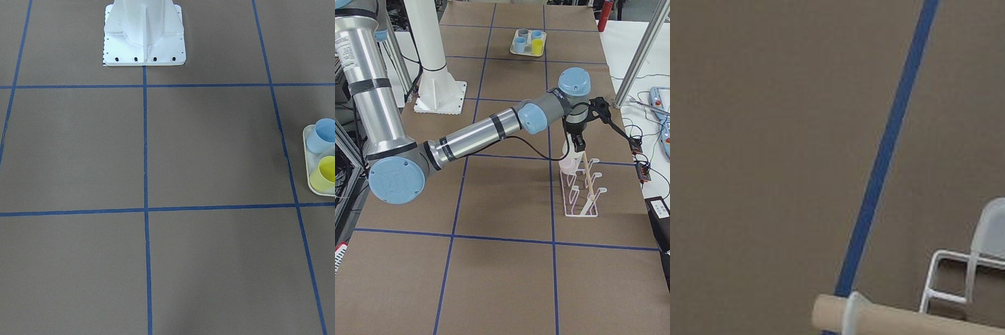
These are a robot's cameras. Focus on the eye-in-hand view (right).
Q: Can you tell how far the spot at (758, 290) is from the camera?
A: It's about 48.4 centimeters away.
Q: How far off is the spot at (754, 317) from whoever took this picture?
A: Estimated at 47.8 centimeters.
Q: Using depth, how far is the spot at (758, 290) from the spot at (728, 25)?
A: It's about 19.3 centimeters.
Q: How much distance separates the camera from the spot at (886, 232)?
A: Around 47.6 centimeters.
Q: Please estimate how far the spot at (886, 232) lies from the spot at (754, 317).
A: I get 9.8 centimeters.
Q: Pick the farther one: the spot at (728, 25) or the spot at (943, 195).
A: The spot at (728, 25), I'd say.
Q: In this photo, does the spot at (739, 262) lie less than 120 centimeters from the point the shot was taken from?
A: yes
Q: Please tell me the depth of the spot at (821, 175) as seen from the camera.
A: Close to 50.1 centimeters.
